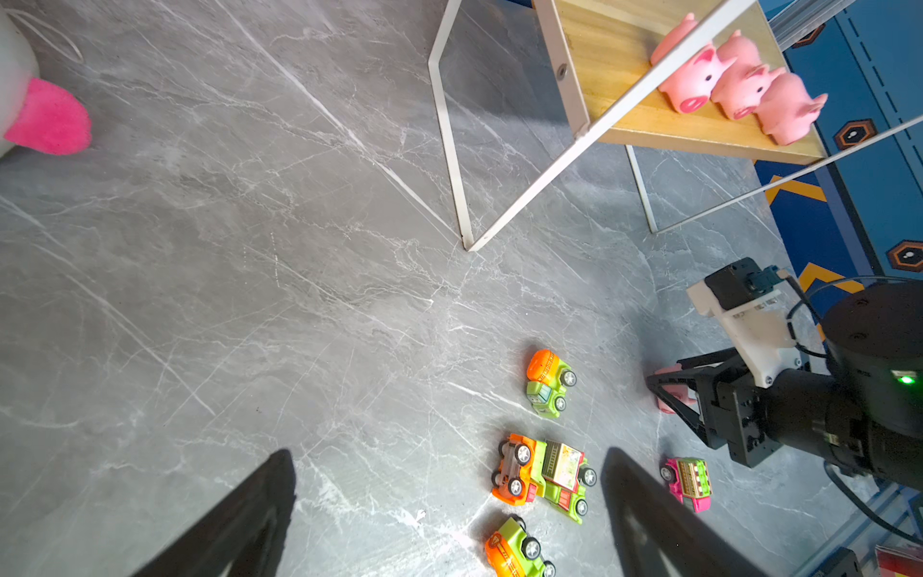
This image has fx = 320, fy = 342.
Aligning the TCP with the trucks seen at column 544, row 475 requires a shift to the right.
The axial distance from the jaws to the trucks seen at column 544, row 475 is 109 millimeters.
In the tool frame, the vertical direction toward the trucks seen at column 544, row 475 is down.
